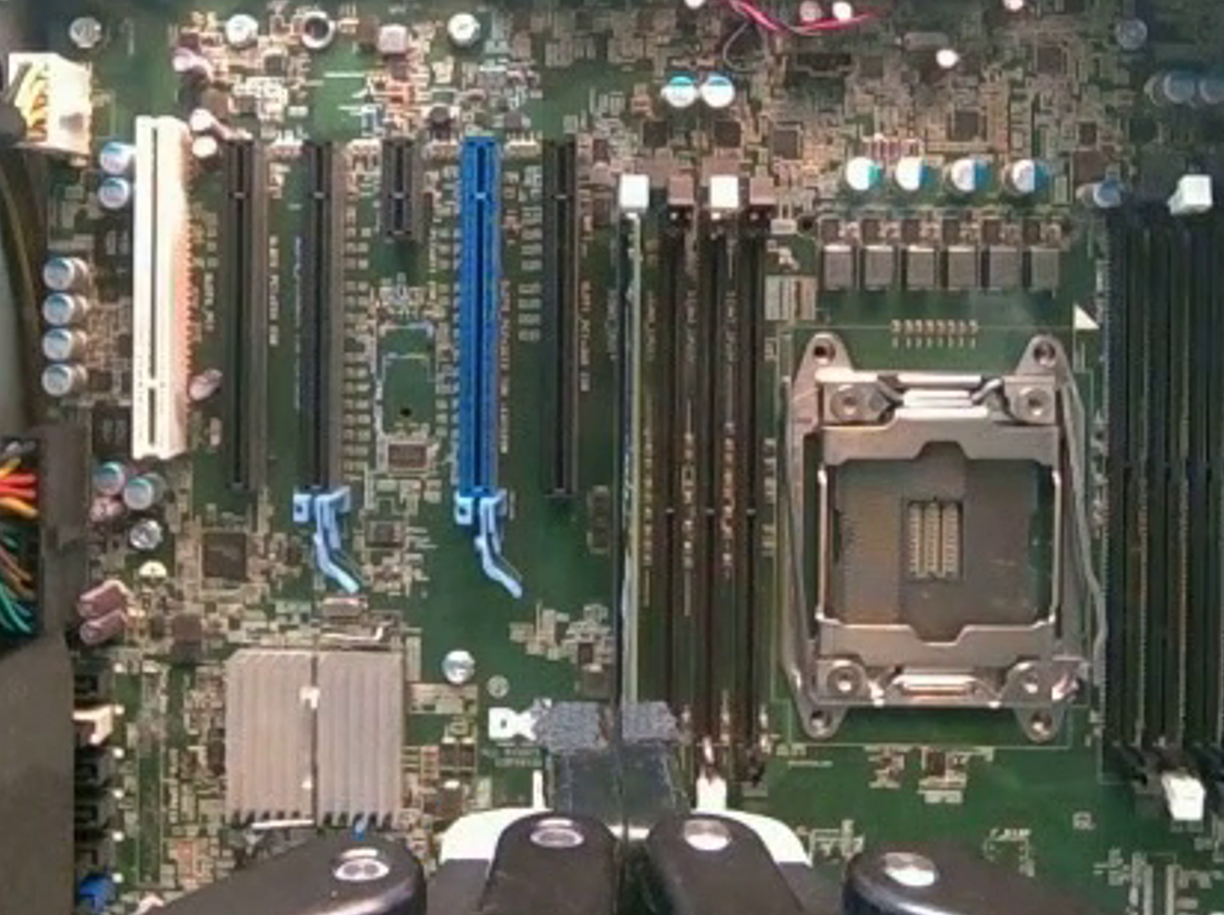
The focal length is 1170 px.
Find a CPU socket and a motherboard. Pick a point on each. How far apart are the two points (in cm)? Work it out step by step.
CPU socket: at (932, 570), depth ~ 30.0 cm
Motherboard: at (570, 362), depth ~ 30.1 cm
Offset across the image ~ 10.7 cm
Depth offset = 30.1 - 30.0 = 0.1 cm
Total distance = sqrt(offset across the image**2 + depth offset**2) = sqrt(10.7**2 + 0.1**2) = 10.7 cm
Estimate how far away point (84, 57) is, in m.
0.311
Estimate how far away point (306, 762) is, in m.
0.299
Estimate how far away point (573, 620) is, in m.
0.305
